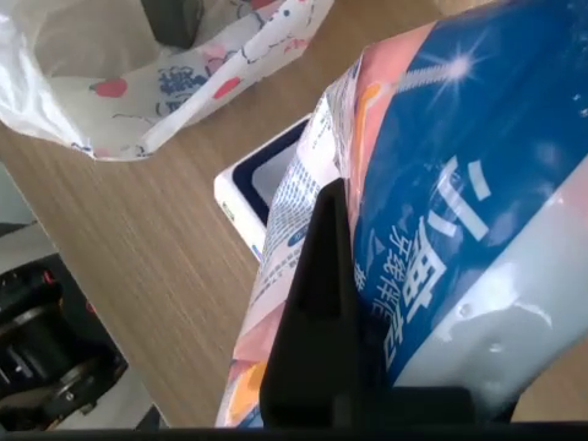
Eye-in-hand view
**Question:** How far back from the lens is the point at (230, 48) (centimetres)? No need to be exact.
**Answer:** About 39 centimetres.

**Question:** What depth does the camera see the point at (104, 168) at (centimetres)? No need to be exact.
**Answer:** Around 36 centimetres.

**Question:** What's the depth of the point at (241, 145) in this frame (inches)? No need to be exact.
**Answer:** Approximately 15 inches.

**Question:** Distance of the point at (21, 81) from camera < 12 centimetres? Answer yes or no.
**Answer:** no

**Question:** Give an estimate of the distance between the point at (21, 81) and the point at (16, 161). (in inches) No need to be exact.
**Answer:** ~3 inches

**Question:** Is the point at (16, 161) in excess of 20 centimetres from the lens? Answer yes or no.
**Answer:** yes

